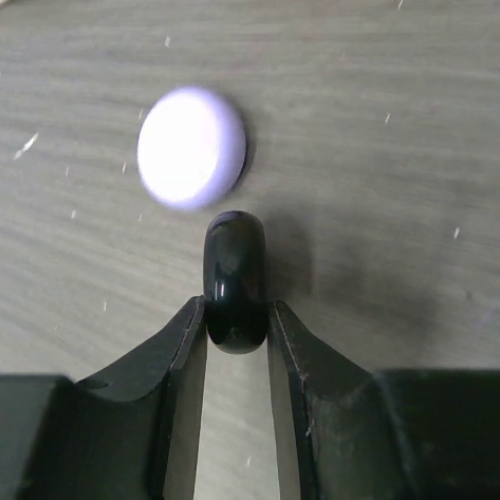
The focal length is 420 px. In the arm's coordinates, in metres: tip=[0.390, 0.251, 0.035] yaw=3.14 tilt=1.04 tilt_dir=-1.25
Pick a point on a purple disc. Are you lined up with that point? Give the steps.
Purple disc: pixel (191, 143)
Spot straight below the gripper: (262, 306)
Error right in the picture: about -0.018 m
Error up in the picture: about 0.063 m
Picture right, in the arm's axes = (cos(yaw), sin(yaw)) = (cos(3.14), sin(3.14)) = (-1.000, 0.002)
Picture up, in the arm's axes = (-sin(yaw), cos(yaw)) = (-0.002, -1.000)
Move = error right * picture right + error up * picture up = -0.018 * (-1.000, 0.002) + 0.063 * (-0.002, -1.000) = (0.018, -0.063) m
New position = tip + move = (0.390, 0.251) + (0.018, -0.063) = (0.408, 0.188) m
Length of the move = sqrt(0.018^2 + (-0.063)^2) = 0.066 m
Lined up (within 0.02 m)? 0.066 >= 0.02, so no
